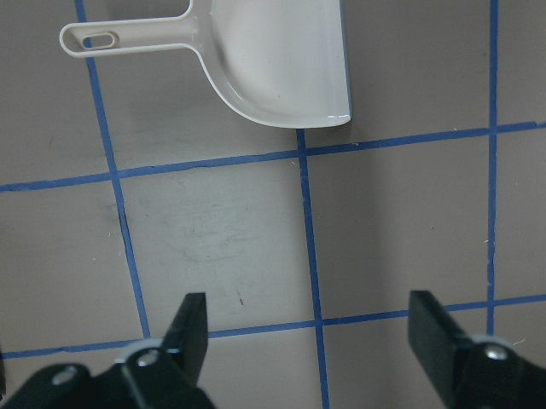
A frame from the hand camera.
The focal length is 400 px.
**In the wrist image, what vertical offset does the beige dustpan at (x=281, y=59) have from the end effector's pointing axis?**
Up: 141 mm

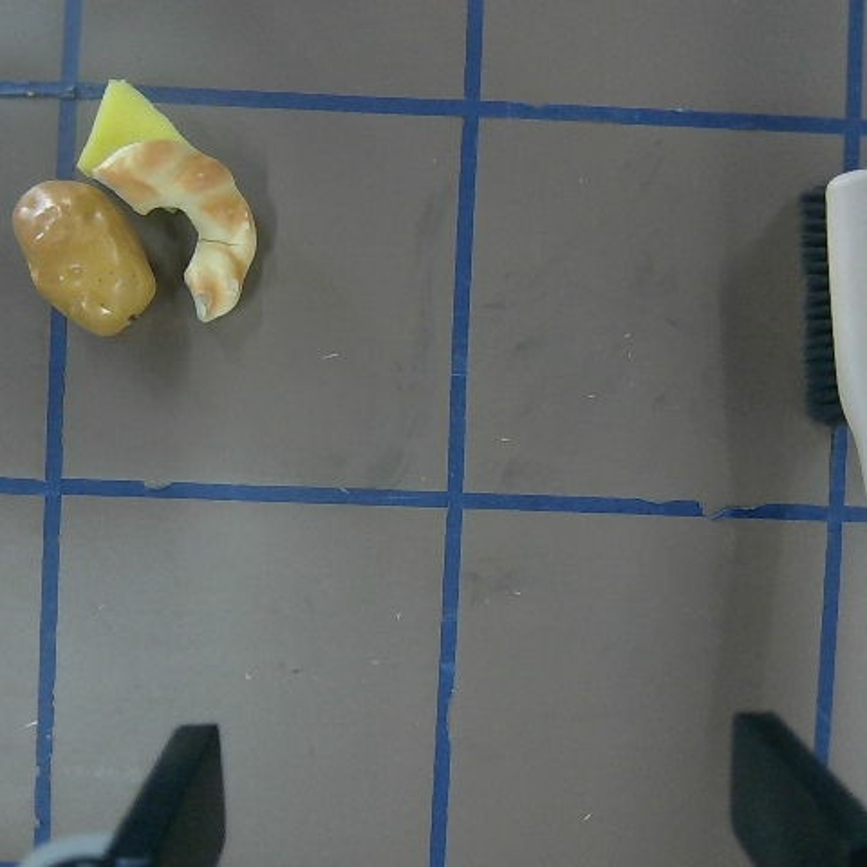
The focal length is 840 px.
**In the wrist image, what vertical offset does the yellow wedge at (x=118, y=125) have from the end effector's pointing axis?**
Up: 198 mm

